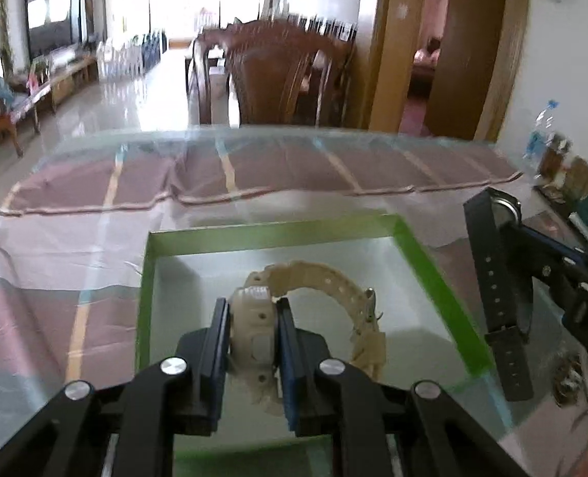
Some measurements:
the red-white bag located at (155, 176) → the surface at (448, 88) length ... not in the image
the surface at (55, 125) / the surface at (100, 107) distance ... 23 inches
green-rimmed white box (x, y) ... (435, 281)
